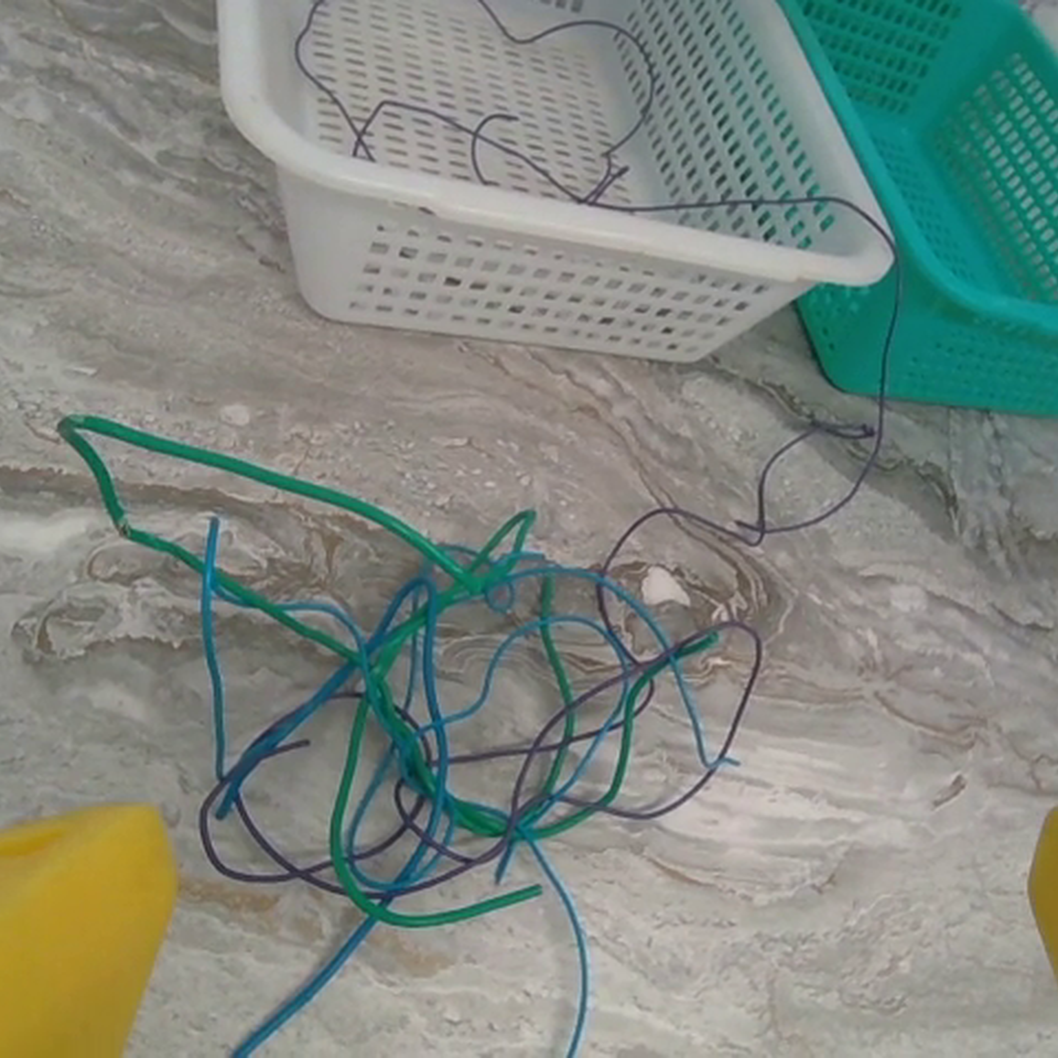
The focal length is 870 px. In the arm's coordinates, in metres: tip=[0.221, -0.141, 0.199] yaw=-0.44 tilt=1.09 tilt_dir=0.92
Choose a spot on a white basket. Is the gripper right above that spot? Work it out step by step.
White basket: pixel (404, 243)
Where the gripper would land: (338, 1015)
Gap right in the image: about -0.028 m (measured parallel to the ground, though from here the point appears right of the landing spot)
Gap up in the image: about 0.229 m
Image right, in the arm's axes = (cos(yaw), sin(yaw)) = (cos(-0.44), sin(-0.44)) = (0.905, -0.426)
Image up, in the arm's axes = (-sin(yaw), cos(yaw)) = (0.426, 0.905)
Move = gap right * image right + gap up * image up = -0.028 * (0.905, -0.426) + 0.229 * (0.426, 0.905) = (0.072, 0.219) m
New position = tip + move = (0.221, -0.141) + (0.072, 0.219) = (0.293, 0.078) m
Distance to move = sqrt(0.072^2 + 0.219^2) = 0.231 m
Lined up (within 0.02 m)? 0.231 >= 0.02, so no
